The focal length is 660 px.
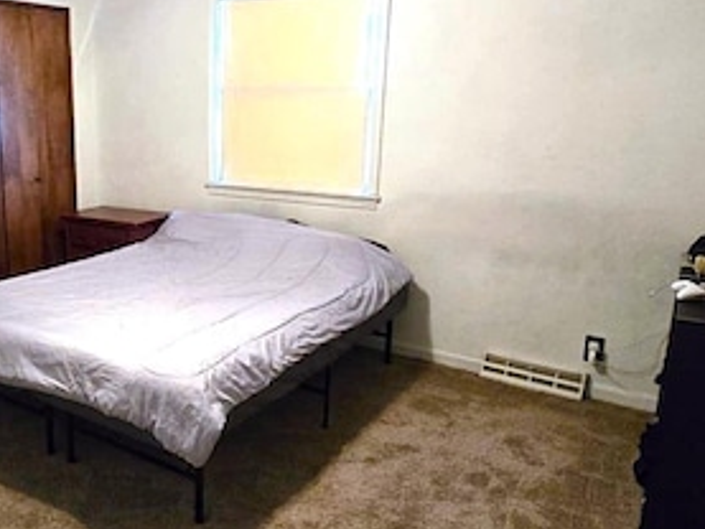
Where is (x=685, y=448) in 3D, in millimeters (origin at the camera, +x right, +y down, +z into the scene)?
(954, 562, 2382)

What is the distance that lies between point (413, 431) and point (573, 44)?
6.11 ft

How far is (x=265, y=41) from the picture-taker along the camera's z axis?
152 inches

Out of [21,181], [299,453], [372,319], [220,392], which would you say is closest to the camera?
[220,392]

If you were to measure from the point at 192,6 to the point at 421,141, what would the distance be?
5.39ft

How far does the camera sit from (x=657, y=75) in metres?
3.24

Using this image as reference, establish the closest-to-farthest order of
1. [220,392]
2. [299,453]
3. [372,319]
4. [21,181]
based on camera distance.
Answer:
[220,392], [299,453], [372,319], [21,181]

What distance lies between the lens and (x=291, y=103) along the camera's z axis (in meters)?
3.88

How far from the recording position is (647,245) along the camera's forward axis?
336cm

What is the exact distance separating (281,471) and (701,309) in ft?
4.88

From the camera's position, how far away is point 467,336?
12.3 ft

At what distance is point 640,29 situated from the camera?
127 inches

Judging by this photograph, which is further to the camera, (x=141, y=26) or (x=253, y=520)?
(x=141, y=26)

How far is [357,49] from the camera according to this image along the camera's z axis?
3.70 m

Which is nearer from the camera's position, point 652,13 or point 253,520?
point 253,520

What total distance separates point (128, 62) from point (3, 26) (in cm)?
84

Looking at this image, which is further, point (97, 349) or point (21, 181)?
point (21, 181)

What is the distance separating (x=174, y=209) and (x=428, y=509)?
8.59 ft

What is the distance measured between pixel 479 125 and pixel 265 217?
1.27 meters

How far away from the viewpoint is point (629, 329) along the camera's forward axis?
3452 millimetres

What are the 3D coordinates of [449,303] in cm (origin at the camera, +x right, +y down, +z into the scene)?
(44, 21, 376)

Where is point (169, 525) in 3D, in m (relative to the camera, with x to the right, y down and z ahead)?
(-0.63, 0.88, 2.16)

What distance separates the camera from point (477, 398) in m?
3.45
